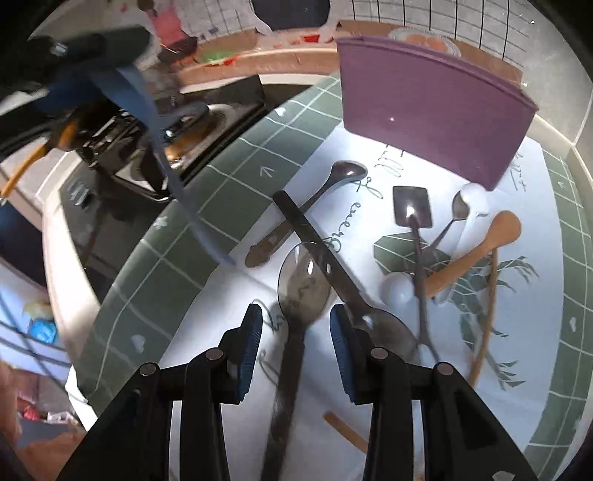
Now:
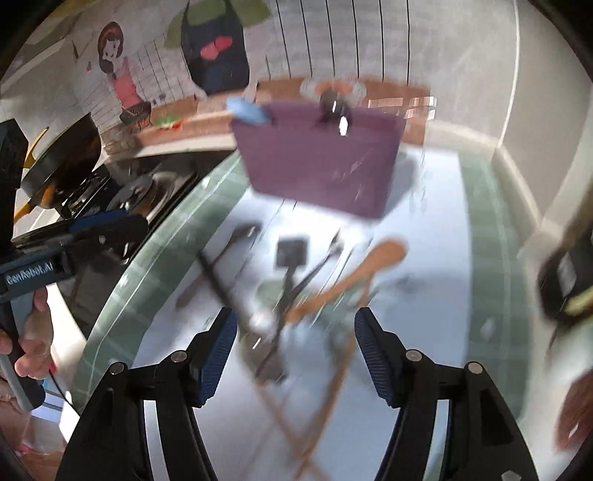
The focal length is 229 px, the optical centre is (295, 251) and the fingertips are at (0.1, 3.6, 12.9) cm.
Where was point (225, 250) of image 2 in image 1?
[321, 191]
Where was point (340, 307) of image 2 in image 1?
[472, 283]
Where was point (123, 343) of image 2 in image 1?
[157, 316]
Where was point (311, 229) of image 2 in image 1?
[427, 184]
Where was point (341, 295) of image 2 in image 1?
[472, 269]
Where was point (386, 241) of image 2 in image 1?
[502, 216]
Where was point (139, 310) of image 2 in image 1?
[182, 269]
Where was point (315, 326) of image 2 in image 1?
[451, 303]
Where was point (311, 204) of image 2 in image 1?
[418, 156]
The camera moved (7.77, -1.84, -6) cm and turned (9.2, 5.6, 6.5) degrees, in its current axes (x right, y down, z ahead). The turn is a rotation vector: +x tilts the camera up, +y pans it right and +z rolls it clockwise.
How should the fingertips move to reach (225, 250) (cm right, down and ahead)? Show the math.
Same point in image 1: (321, 191)
Lens distortion: small
With the camera's turn undone = (321, 191) rotated by (-9.2, -5.6, -6.5) degrees = (293, 228)
Disparity in x = 293 - 225 = 68 px
Pixels from centre = 293 - 295 = -2 px
Depth = (focal length * move right - pixels from centre * move ahead) / disparity = (229 * 7.77 - (-2) * (-6)) / 68 = (1779.33 - 12) / 68 = 1767.33 / 68 = 26.0 cm
Right of the camera ~ -8.2 cm
Down from the camera ~ -0.1 cm
Offset = (right, down, depth) - fingertips = (-8.2, -0.1, 26.0) - (0.1, 3.6, 12.9) = (-8.3, -3.7, 13.1) cm
Would the fingertips close on that exact spot? no
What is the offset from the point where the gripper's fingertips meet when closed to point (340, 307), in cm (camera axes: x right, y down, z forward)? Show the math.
Same point in image 1: (472, 283)
Lens distortion: too large to triangulate
Depth by eye ~ 19.6 cm
Right of the camera ~ 4.0 cm
Down from the camera ~ 5.0 cm
Offset = (right, down, depth) - fingertips = (4.0, 5.0, 19.6) - (0.1, 3.6, 12.9) = (3.9, 1.4, 6.7) cm
Would the fingertips close on that exact spot? no
